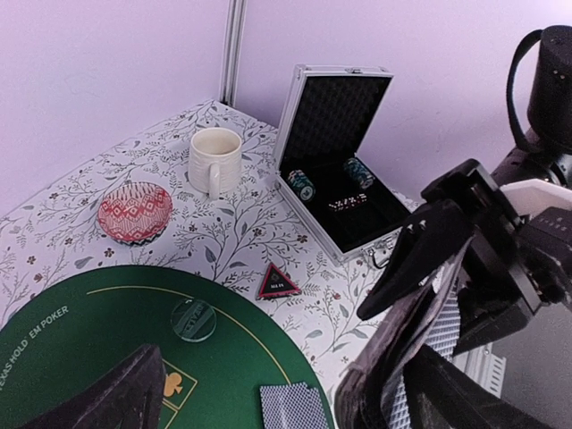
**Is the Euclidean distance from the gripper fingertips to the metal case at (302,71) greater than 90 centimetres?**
no

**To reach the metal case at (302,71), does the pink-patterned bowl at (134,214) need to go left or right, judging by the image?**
right

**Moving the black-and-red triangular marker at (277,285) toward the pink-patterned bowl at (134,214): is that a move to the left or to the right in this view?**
left

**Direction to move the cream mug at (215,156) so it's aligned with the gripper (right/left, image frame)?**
right

